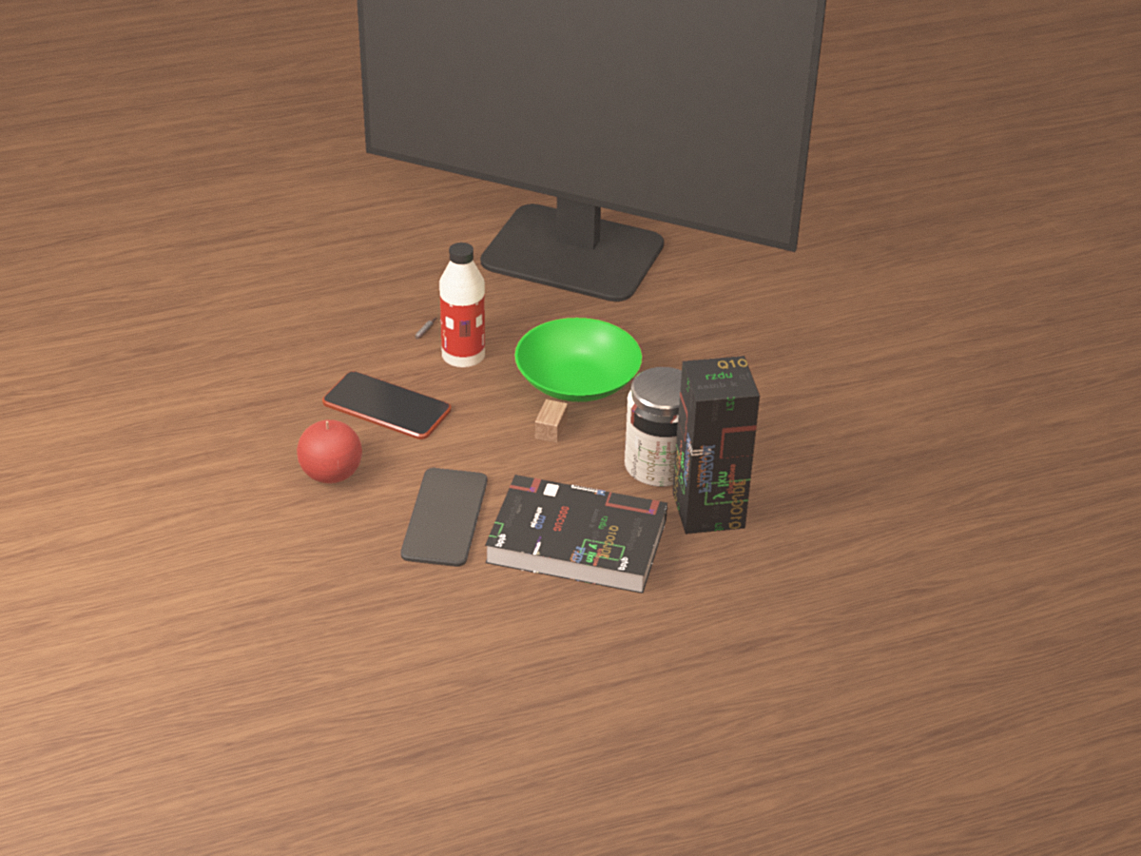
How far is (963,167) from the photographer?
269.1 cm

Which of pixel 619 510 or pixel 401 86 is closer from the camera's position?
pixel 619 510

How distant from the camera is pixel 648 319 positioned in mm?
2386

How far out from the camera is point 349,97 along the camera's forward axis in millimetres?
2814

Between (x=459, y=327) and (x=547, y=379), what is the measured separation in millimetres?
127

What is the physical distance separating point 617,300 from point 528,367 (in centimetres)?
20.4

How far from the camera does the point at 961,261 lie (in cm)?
250.4

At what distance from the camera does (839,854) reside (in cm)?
173.3

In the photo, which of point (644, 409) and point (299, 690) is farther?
point (644, 409)

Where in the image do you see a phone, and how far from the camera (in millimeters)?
[444, 517], 2072 millimeters

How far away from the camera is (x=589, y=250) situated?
2488mm

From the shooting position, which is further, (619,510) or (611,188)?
(611,188)

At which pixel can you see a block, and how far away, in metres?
(551, 420), 2.179 metres

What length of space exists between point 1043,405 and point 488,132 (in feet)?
2.633

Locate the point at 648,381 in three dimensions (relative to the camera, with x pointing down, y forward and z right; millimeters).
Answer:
(-53, 2088, 90)

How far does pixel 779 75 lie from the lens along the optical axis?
220.9 centimetres

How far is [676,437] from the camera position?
81.94 inches

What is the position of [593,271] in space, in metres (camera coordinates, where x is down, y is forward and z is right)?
(-0.210, 2.450, 0.031)

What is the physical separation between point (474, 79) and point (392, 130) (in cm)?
16.4
